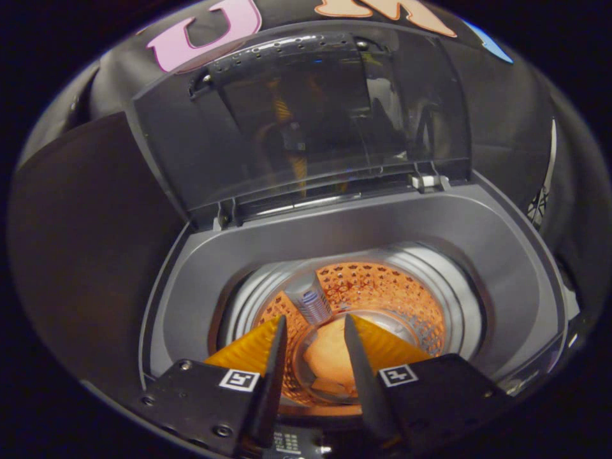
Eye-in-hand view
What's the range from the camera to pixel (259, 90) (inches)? 5.8 in
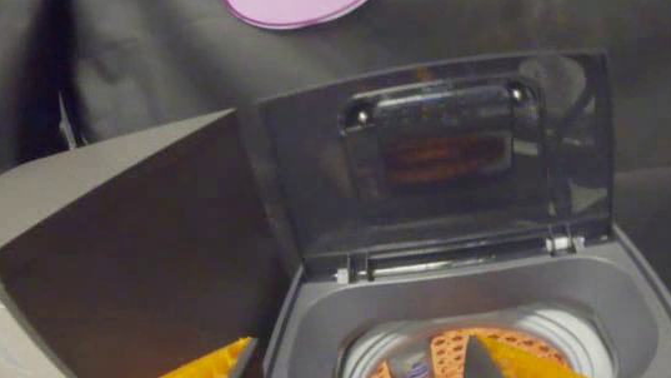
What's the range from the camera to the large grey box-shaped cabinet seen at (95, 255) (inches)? 7.5 in
